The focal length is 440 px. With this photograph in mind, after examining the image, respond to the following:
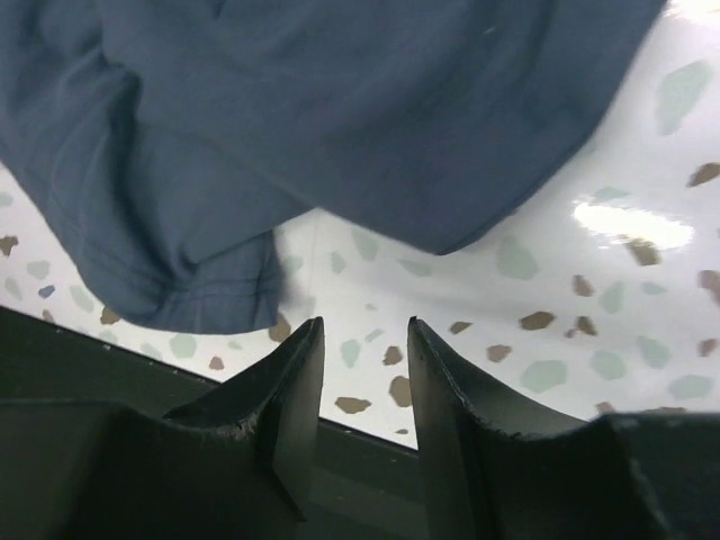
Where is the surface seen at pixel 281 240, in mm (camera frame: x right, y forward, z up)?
(-40, 203, 17)

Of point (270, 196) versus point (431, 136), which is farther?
point (270, 196)

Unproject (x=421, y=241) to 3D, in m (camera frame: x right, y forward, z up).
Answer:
(0.020, 0.168, 0.013)

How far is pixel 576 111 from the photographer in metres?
0.140

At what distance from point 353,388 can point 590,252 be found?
128mm

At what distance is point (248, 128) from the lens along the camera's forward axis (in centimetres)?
16.0

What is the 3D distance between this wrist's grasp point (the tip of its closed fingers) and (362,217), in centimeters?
4.4

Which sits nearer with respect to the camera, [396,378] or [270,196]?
[270,196]

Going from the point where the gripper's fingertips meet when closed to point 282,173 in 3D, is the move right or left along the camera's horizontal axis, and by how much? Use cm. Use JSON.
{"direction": "left", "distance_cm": 3.0}

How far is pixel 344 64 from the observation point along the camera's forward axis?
0.495ft

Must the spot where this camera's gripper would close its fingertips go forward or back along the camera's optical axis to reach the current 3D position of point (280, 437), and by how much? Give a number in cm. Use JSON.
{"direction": "back", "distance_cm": 7.0}

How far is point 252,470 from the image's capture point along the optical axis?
62mm

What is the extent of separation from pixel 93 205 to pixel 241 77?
0.092m

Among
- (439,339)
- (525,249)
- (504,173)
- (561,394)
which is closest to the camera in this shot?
(439,339)

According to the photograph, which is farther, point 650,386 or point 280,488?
point 650,386

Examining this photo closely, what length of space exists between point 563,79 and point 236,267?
15.0cm

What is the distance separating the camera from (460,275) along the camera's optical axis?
0.185 metres

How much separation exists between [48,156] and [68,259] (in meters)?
0.071

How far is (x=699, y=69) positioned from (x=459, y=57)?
74 millimetres

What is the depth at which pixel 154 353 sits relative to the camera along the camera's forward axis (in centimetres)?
26.0

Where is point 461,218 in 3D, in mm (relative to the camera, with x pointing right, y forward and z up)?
(34, 161, 21)

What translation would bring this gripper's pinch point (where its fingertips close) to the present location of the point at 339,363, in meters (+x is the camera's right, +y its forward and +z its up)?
(-0.014, 0.074, -0.026)

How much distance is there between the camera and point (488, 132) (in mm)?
147

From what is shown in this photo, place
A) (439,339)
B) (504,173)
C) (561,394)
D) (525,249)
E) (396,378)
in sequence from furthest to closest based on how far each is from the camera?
(396,378)
(561,394)
(525,249)
(504,173)
(439,339)

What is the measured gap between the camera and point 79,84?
18.9cm

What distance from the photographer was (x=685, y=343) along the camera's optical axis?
17.0 centimetres

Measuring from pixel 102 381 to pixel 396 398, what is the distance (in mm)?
193
